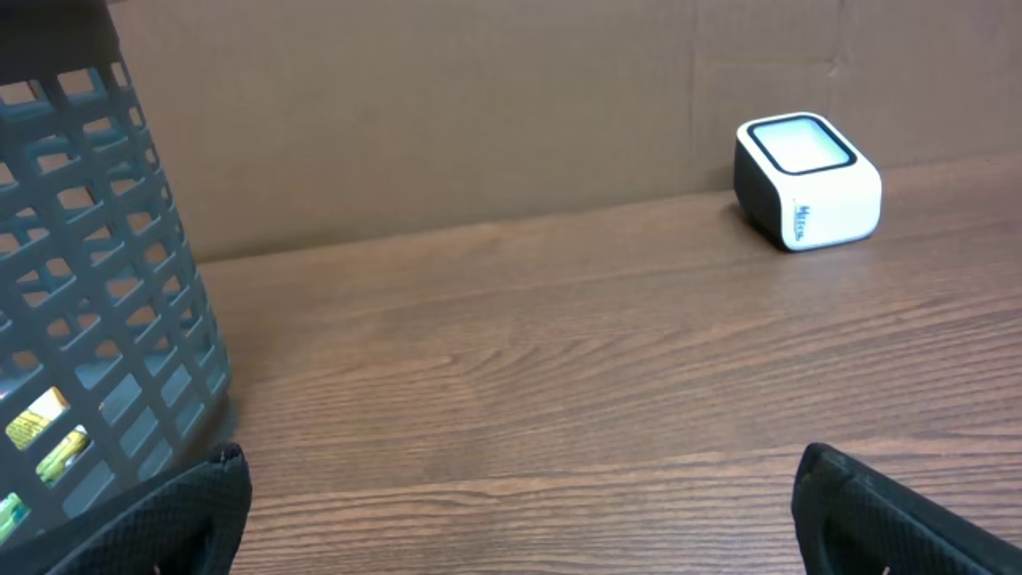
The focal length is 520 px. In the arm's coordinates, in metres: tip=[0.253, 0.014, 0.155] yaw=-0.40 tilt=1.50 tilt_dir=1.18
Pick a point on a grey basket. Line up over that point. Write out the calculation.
Grey basket: pixel (107, 325)
Going straight down, the gripper lands: below the picture
Offset right in the picture ≈ -0.204 m
Offset up in the picture ≈ 0.143 m
Picture right, in the arm's axes = (cos(yaw), sin(yaw)) = (cos(-0.40), sin(-0.40)) = (0.921, -0.389)
Picture up, in the arm's axes = (-sin(yaw), cos(yaw)) = (0.389, 0.921)
Move = offset right · picture right + offset up · picture up = -0.204 · (0.921, -0.389) + 0.143 · (0.389, 0.921) = (-0.132, 0.211) m
New position = tip + move = (0.253, 0.014) + (-0.132, 0.211) = (0.121, 0.225) m
Length of the move = √((-0.132)² + 0.211²) = 0.249 m
Lined up before the move (within 0.02 m)? 0.249 ≥ 0.02, so no
